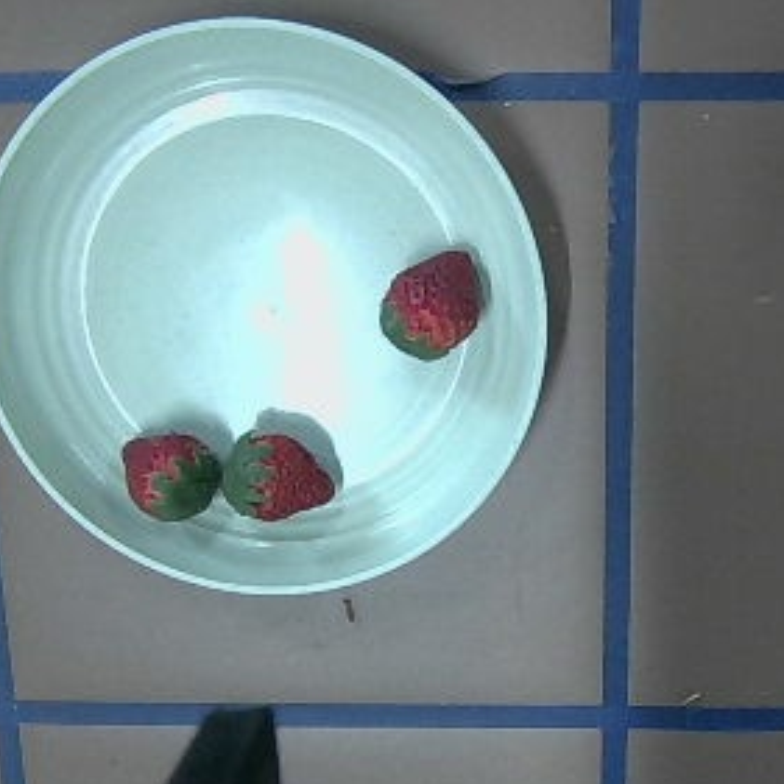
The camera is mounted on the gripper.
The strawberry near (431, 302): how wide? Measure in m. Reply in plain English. Probably around 0.035 meters.
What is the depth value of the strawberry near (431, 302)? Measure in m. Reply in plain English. 0.430 meters.
